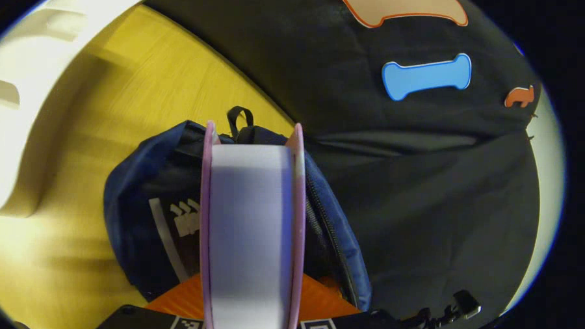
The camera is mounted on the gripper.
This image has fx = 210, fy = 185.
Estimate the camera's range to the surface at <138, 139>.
8.9 inches.

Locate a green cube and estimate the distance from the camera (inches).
The camera can't see the green cube from here.

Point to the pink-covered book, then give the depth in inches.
<249, 216>, 2.9 inches

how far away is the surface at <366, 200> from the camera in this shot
About 24.8 inches.

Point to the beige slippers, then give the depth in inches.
This photo doesn't show any beige slippers.

